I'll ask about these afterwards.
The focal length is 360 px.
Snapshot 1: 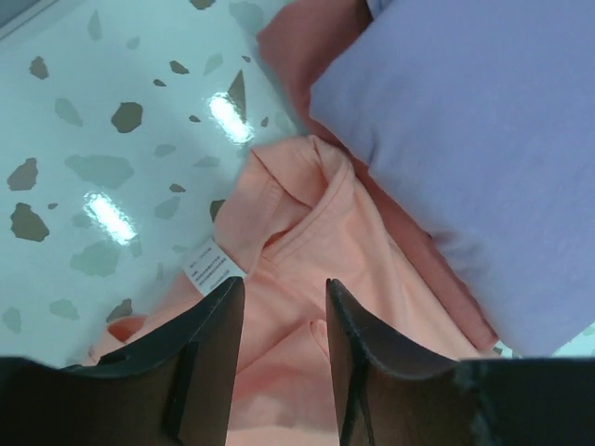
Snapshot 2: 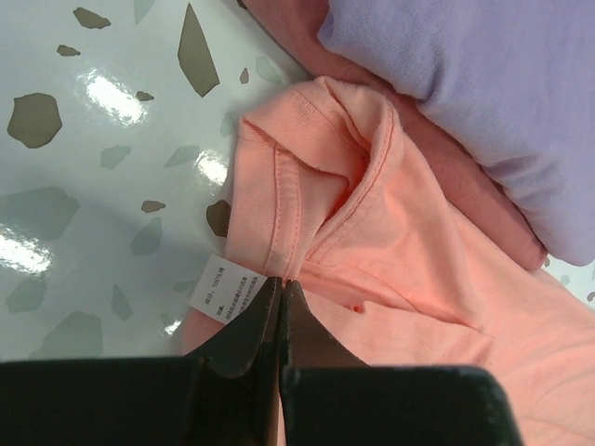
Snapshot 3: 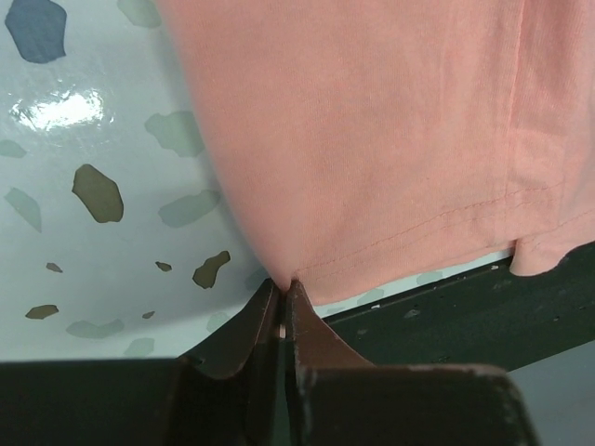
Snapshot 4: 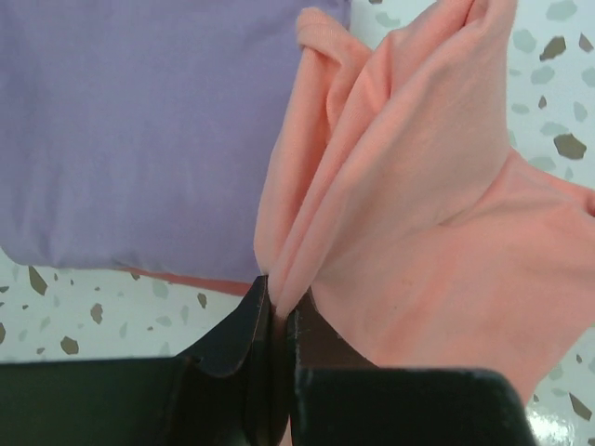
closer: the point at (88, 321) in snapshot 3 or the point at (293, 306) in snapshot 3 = The point at (293, 306) in snapshot 3
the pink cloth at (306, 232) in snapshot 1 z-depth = 20 centimeters
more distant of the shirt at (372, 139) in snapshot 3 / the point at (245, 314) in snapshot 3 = The shirt at (372, 139) in snapshot 3
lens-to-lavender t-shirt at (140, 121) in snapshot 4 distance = 26 centimeters
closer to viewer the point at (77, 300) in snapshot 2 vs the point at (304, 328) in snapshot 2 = The point at (304, 328) in snapshot 2
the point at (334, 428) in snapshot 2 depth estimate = 3 centimeters
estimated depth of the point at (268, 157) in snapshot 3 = 12 centimeters
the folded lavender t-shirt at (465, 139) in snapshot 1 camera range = 19 centimeters
